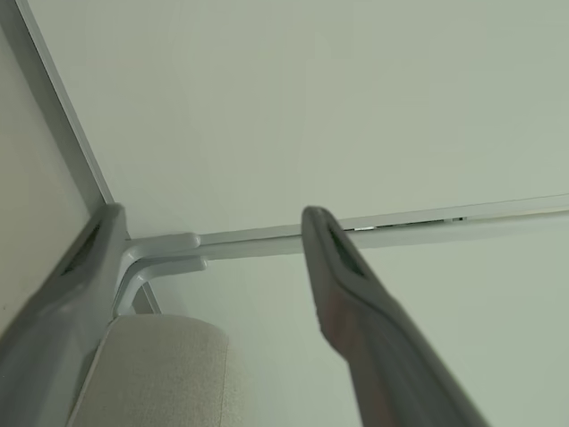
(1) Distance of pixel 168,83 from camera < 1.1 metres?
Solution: Yes
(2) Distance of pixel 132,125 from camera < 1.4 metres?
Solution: Yes
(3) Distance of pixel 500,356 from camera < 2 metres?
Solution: Yes
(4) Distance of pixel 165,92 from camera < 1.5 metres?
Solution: Yes
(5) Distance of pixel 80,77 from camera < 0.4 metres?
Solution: No
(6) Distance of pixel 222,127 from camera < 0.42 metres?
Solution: No
